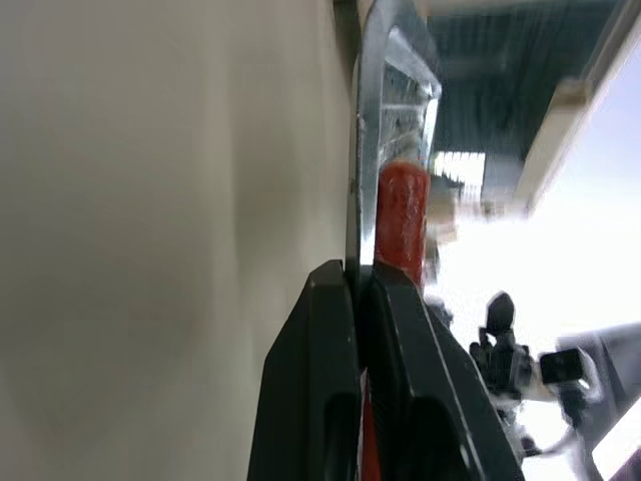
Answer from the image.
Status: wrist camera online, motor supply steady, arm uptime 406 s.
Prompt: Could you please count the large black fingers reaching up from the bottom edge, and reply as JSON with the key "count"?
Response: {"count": 2}

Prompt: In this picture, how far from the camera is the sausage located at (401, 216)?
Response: 10.6 centimeters.

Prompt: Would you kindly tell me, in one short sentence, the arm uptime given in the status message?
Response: The arm uptime is 406 s.

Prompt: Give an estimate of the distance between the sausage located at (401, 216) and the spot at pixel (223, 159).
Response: 6.5 centimeters.

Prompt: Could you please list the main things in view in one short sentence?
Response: There is a black gripper, a shiny tray-like item, a reddish sausage-like object, a pale beige surface and a blurry black device in the background.

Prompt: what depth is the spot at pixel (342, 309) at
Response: 6.9 centimeters.

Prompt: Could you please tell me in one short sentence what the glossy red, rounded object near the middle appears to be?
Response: It appears to be a sausage.

